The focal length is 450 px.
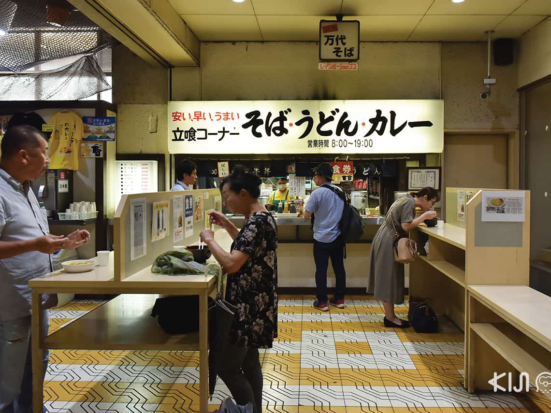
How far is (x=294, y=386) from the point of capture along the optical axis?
341cm

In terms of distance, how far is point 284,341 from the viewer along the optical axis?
14.3 ft

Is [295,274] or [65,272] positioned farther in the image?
[295,274]

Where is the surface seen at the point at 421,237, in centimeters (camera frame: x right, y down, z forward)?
(167, 36, 518)

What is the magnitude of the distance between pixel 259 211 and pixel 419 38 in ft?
15.8

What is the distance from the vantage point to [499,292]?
10.2ft

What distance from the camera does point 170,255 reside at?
280cm

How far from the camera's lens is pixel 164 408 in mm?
3048

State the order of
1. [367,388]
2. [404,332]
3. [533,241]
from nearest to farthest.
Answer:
[367,388] < [404,332] < [533,241]

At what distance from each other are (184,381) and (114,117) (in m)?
3.92

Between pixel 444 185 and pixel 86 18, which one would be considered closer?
pixel 86 18

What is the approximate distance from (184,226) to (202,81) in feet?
11.1

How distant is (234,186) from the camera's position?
2.55 metres

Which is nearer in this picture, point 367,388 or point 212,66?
point 367,388

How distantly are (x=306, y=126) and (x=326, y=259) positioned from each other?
1.87 meters

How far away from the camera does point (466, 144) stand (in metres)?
6.48

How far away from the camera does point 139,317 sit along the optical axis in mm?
3064

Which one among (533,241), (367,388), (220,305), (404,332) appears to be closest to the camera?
(220,305)

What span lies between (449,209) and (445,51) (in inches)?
99.5

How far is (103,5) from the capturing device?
4.10 metres

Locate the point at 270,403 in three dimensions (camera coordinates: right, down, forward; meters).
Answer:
(-0.03, 1.38, 3.14)

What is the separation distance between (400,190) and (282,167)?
1.69 m

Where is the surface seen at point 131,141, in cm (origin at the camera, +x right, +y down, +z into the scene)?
(-207, -94, 643)
